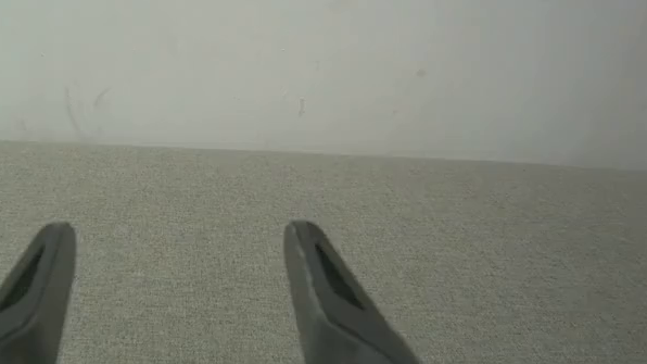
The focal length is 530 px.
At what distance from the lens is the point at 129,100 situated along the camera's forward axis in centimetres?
57.6

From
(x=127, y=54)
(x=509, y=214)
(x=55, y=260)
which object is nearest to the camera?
(x=55, y=260)

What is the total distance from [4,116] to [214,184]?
13.05 inches

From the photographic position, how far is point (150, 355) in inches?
9.84

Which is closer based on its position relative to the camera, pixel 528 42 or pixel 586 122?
pixel 528 42

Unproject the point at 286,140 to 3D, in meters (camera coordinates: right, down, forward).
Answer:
(-0.046, -0.048, 0.640)

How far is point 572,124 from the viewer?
0.698 m

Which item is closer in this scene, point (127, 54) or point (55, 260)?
point (55, 260)

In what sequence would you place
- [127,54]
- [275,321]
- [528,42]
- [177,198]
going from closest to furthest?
[275,321], [177,198], [127,54], [528,42]

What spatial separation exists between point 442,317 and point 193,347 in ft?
0.446

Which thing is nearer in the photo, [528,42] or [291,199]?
[291,199]

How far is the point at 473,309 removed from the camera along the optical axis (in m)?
0.323

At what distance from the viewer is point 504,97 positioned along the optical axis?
661mm

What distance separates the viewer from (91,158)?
420 millimetres

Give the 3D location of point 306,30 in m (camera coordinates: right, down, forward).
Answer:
(-0.019, -0.160, 0.572)

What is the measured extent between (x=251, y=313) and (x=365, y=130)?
0.398 metres

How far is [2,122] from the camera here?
1.836 feet

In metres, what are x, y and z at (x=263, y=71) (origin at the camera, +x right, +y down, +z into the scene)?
(-0.067, -0.122, 0.588)

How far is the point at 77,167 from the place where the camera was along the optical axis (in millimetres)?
402

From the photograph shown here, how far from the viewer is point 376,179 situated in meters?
0.450

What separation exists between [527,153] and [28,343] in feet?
2.298

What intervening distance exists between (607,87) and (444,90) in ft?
0.608

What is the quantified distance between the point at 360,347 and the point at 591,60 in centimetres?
66.0
